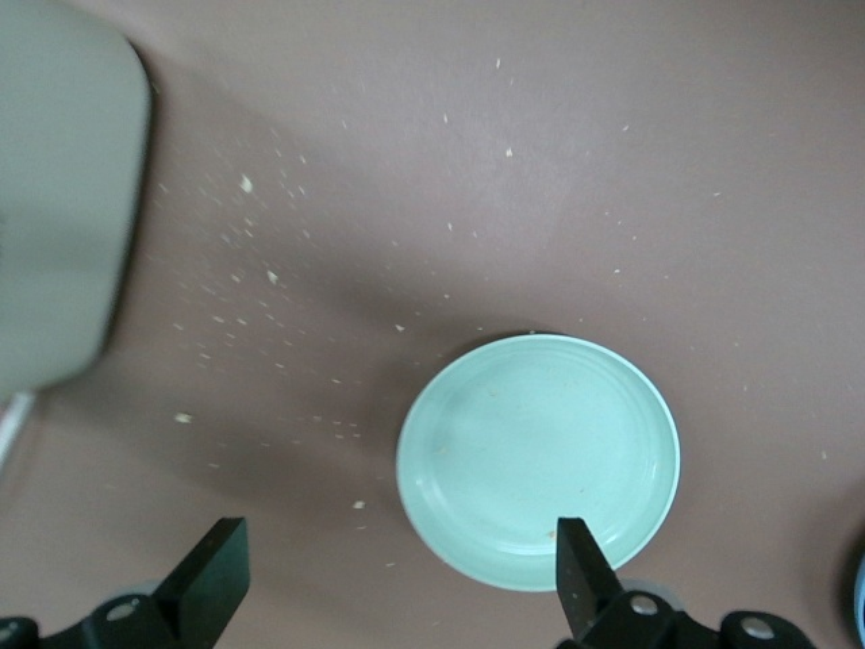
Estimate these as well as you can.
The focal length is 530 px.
the plate near column 538, row 429 lateral side relative to the gripper:
right
fingers to the plate near column 538, row 429 forward along the tool axis (mm):
214
